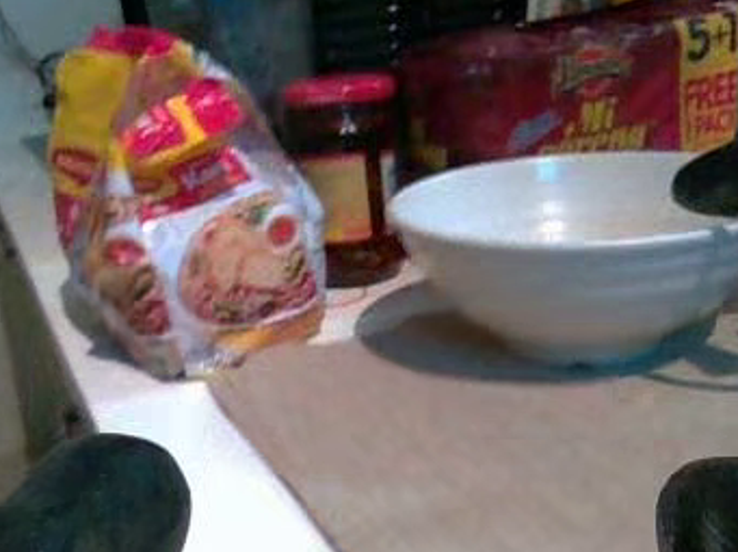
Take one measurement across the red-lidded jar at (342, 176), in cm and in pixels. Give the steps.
True size: about 10.9 cm
Edge pixels: (338, 74), (348, 284)
Apparent size = sqrt((348 - 338)^2 + (284 - 74)^2) = 210 px
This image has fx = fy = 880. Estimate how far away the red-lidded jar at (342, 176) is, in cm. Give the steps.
Depth = focal length * true size / apparent size = 880 * 10.9 / 210 = 45.7 cm
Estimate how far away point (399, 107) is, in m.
0.47
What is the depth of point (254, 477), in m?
0.31
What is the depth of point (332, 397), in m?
0.36
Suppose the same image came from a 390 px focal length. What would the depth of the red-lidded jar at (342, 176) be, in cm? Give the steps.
Depth = focal length * true size / apparent size = 390 * 10.9 / 210 = 20.2 cm
